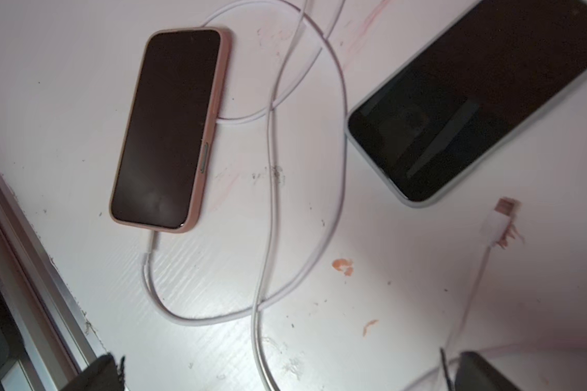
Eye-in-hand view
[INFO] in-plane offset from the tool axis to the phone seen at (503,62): 13.0 cm right, then 5.1 cm up
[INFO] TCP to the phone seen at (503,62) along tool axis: 15.1 cm
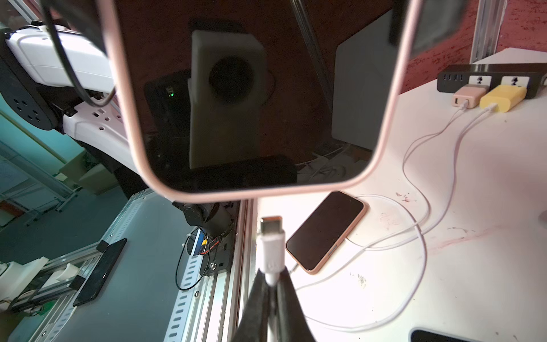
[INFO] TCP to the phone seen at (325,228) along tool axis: 19.3 cm
